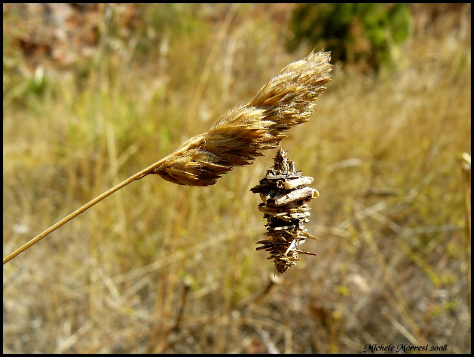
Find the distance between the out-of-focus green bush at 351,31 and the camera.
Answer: That's 344.0 cm.
